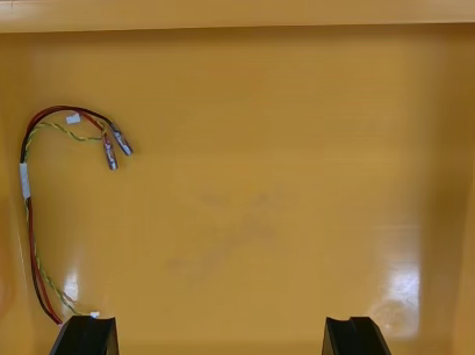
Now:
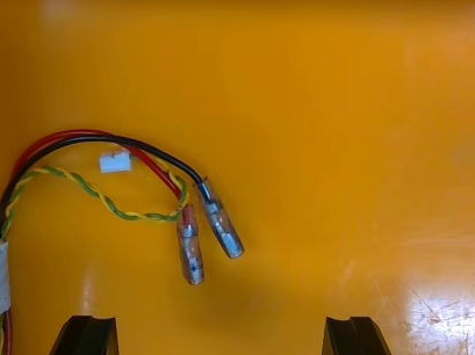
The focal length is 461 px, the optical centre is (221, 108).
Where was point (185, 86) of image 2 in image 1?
[99, 82]
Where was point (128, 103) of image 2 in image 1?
[76, 92]
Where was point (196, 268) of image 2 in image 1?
[113, 162]
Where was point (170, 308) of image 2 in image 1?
[105, 185]
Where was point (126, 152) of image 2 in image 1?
[77, 113]
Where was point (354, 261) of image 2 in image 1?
[183, 152]
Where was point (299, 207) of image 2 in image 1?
[155, 130]
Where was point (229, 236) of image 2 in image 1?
[125, 146]
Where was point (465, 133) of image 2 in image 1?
[218, 91]
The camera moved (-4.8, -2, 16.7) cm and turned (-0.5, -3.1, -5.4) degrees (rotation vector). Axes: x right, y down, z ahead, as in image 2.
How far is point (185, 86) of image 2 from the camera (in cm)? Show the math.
In image 1: (99, 82)
Lens distortion: small
Corrected for the turn = (99, 82) rotated by (0.5, 3.1, 5.4) degrees = (128, 68)
Disparity in x = 128 - 185 = -57 px
Pixels from centre = 128 - 221 = -93 px
Depth = (focal length × move right - pixels from centre × move ahead) / disparity = (461 × (-4.8) - (-93) × 16.7) / (-57) = (-2212.8 - (-1553.1)) / (-57) = -659.7 / (-57) = 11.6 cm
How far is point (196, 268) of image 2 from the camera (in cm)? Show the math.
In image 1: (113, 162)
Lens distortion: small
Corrected for the turn = (113, 162) rotated by (0.5, 3.1, 5.4) degrees = (135, 148)
Disparity in y = 148 - 268 = -120 px
Pixels from centre = 148 - 108 = 40 px
Depth = (focal length × move down - pixels from centre × move ahead) / disparity = (461 × (-2) - 40 × 16.7) / (-120) = (-922 - 668) / (-120) = -1590 / (-120) = 13.2 cm
